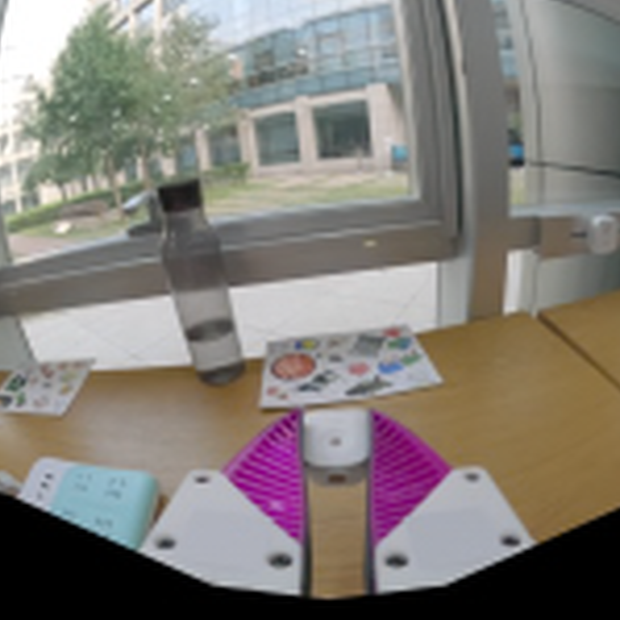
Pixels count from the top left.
Please report the distance between the lens and the spot at pixel (443, 14).
369 millimeters
How far from the spot at pixel (197, 322) is the spot at pixel (110, 185)?
315 millimeters
What's the camera depth reading for the spot at pixel (359, 334)?
523 millimeters
